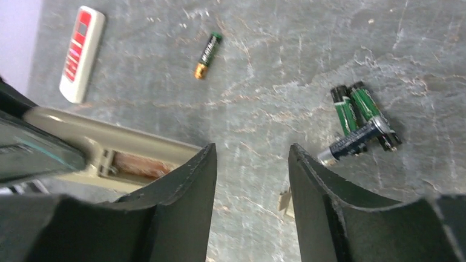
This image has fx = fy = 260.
**Question:** find the forward offset of the white remote from the fingertips along the gripper's axis
Give it in millimeters. Roughly is fine.
**Answer:** 209

**Question:** For alignment with the white remote, what lateral step should the arm take (millimeters)? Roughly is fine. Use signs: + is left.
**Answer:** 234

